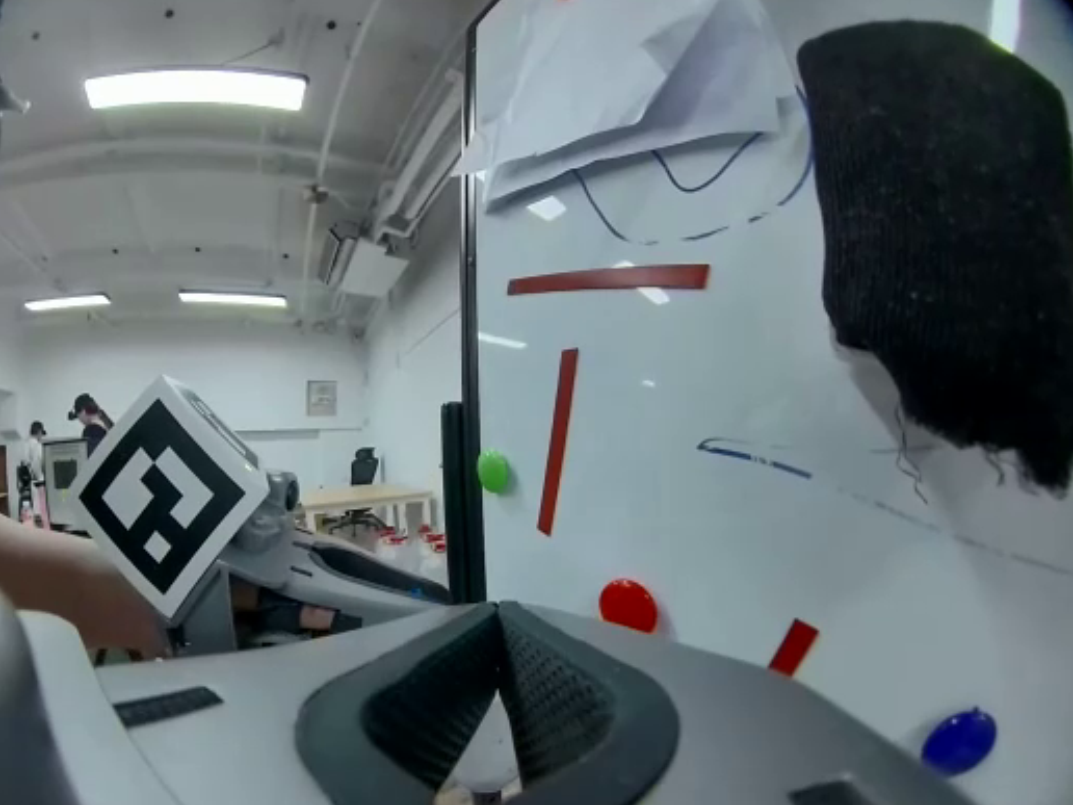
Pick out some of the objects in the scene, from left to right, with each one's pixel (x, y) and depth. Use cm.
wooden table: [319, 502]; 235.2 cm
black office chair: [364, 464]; 414.2 cm
green round magnet: [493, 471]; 20.5 cm
red magnetic strip: [568, 365]; 16.2 cm
red round magnet: [624, 602]; 13.0 cm
red magnetic strip: [662, 275]; 11.7 cm

